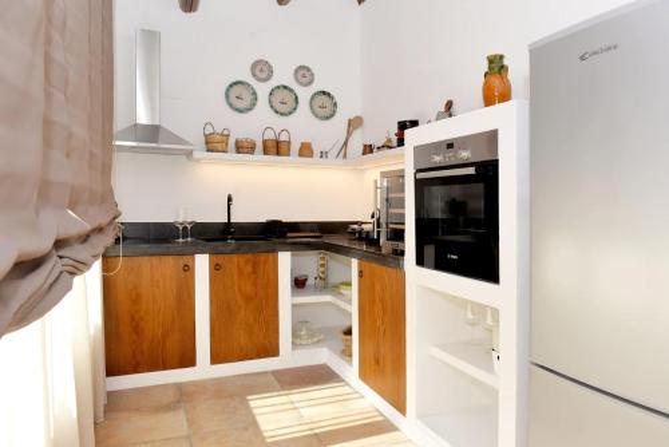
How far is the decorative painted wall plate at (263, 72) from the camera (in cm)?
402.7
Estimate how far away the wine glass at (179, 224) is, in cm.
357.8
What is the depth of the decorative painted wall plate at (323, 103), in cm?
425.0
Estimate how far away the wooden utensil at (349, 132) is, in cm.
423.0
